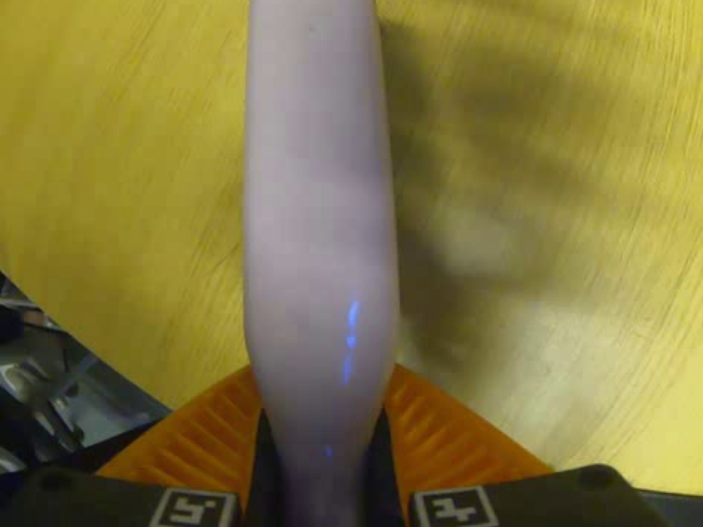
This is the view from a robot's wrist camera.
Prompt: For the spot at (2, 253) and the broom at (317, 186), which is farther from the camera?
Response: the spot at (2, 253)

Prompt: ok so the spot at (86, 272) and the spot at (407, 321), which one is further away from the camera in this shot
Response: the spot at (86, 272)

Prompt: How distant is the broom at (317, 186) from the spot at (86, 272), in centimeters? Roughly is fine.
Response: around 21 cm

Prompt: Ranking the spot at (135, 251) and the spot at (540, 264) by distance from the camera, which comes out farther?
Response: the spot at (135, 251)

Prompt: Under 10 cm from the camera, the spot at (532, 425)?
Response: no

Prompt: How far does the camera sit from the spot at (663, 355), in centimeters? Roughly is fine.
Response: around 18 cm

